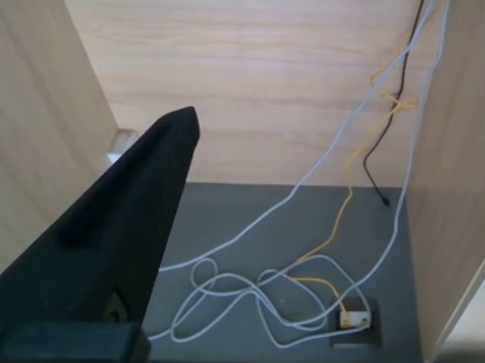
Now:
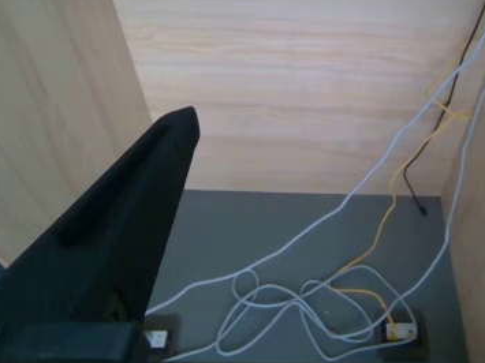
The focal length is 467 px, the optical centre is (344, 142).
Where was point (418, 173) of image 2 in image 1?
[378, 165]
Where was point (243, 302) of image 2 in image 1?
[200, 290]
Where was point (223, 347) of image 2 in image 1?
[177, 334]
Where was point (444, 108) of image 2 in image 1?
[392, 98]
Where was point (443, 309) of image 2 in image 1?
[398, 298]
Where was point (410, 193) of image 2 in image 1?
[371, 184]
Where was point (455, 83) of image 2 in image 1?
[404, 74]
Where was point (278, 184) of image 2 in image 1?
[242, 176]
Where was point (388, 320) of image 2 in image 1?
[341, 308]
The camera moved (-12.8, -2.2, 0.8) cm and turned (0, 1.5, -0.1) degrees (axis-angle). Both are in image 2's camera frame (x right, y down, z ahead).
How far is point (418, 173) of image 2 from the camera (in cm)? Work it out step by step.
In image 1: (378, 165)
Lens distortion: small
Without the rotation = (378, 165) rotated by (0, -1.5, 0.1) degrees = (366, 165)
Shift in x = 366 - 418 = -52 px
Pixels from centre = 366 - 344 = 22 px
Depth = (focal length * move right - pixels from centre * move ahead) / shift = (467 * (-12.8) - 22 * 0.8) / (-52) = (-5977.6 - 17.6) / (-52) = -5995.2 / (-52) = 115.3 cm
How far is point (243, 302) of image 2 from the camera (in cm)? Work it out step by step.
In image 1: (200, 290)
Lens distortion: small
Without the rotation = (200, 290) rotated by (0, -1.5, 0.1) degrees = (186, 291)
Shift in x = 186 - 243 = -57 px
Pixels from centre = 186 - 344 = -158 px
Depth = (focal length * move right - pixels from centre * move ahead) / shift = (467 * (-12.8) - (-158) * 0.8) / (-57) = (-5977.6 - (-126.4)) / (-57) = -5851.2 / (-57) = 102.7 cm
